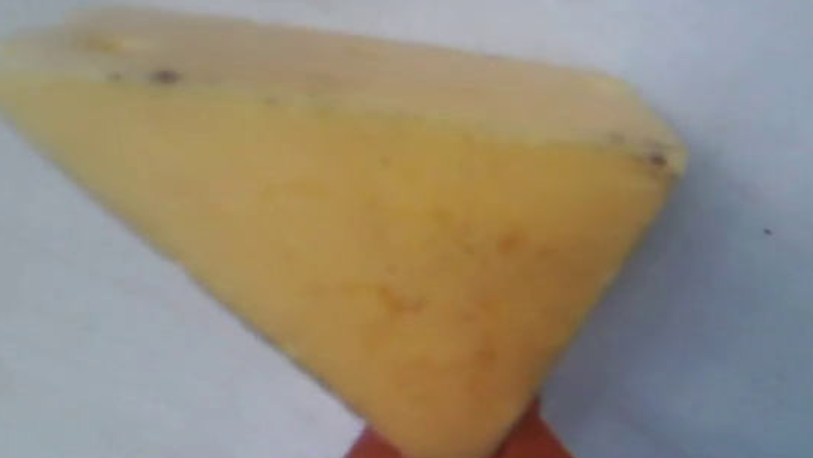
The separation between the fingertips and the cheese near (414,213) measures 6.2 cm.
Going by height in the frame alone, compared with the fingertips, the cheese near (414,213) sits higher.
